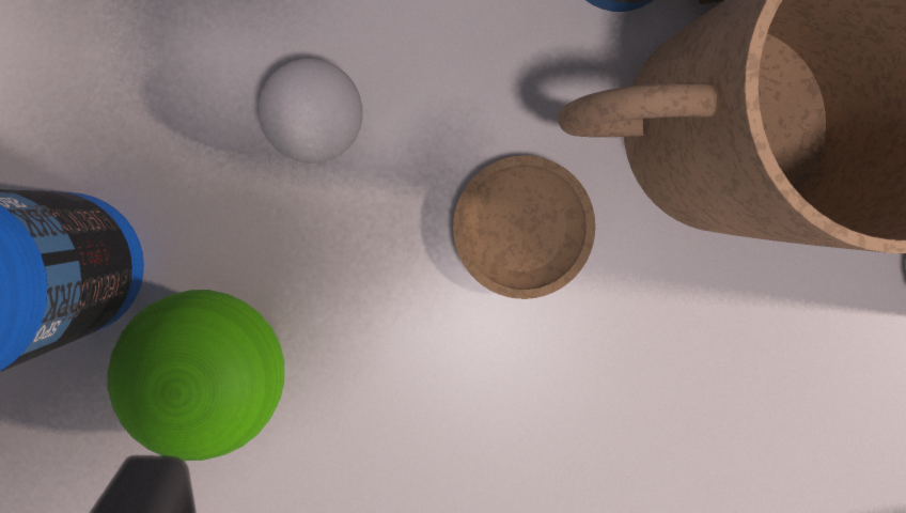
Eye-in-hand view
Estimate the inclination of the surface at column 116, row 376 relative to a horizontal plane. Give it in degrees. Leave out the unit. 48
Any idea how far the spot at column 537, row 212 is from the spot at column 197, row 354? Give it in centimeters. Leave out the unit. 14.8
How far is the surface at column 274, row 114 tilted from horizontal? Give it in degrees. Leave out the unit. 40
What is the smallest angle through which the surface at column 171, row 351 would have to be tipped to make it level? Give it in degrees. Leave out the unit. 24
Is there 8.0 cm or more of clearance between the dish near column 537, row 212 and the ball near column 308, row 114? Nope
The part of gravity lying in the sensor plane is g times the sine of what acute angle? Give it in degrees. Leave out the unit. 5
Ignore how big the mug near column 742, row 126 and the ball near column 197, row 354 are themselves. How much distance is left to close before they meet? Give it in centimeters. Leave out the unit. 13.0
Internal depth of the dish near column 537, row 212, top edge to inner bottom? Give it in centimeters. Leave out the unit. 0.7
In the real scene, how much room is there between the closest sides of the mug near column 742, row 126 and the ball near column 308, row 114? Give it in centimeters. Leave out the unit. 7.6
